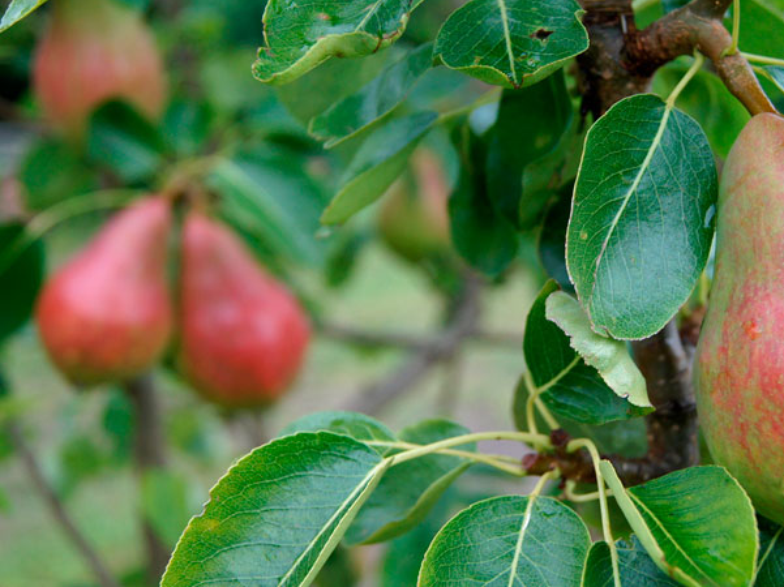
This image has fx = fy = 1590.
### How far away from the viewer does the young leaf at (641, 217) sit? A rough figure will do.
39 cm

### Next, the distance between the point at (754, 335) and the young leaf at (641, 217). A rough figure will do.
4 cm

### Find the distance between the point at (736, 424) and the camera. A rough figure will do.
37 cm

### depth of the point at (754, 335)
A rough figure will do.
37 cm

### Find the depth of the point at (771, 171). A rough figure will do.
38 cm

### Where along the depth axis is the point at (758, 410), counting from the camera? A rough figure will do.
37 cm

